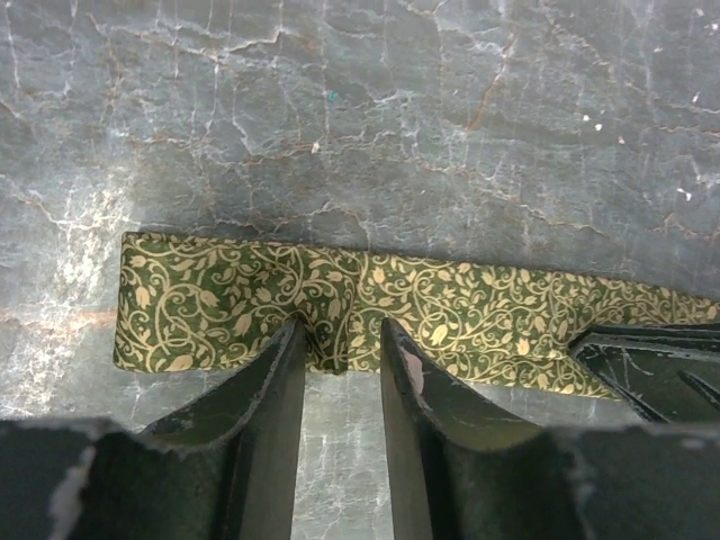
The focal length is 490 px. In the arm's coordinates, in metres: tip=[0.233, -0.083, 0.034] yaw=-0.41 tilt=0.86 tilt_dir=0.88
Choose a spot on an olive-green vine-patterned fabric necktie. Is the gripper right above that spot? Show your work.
Olive-green vine-patterned fabric necktie: at (212, 291)
Where the gripper would land: (330, 325)
Offset right in the image ≈ -0.037 m
Offset up in the image ≈ 0.013 m
Image right, in the arm's axes = (cos(yaw), sin(yaw)) = (cos(-0.41), sin(-0.41)) = (0.917, -0.399)
Image up, in the arm's axes = (-sin(yaw), cos(yaw)) = (0.399, 0.917)
Move = offset right × image right + offset up × image up = -0.037 × (0.917, -0.399) + 0.013 × (0.399, 0.917) = (-0.029, 0.027) m
New position = tip + move = (0.233, -0.083) + (-0.029, 0.027) = (0.204, -0.056) m
Length of the move = √((-0.029)² + 0.027²) = 0.040 m
Lined up (within 0.02 m)? 0.040 ≥ 0.02, so no
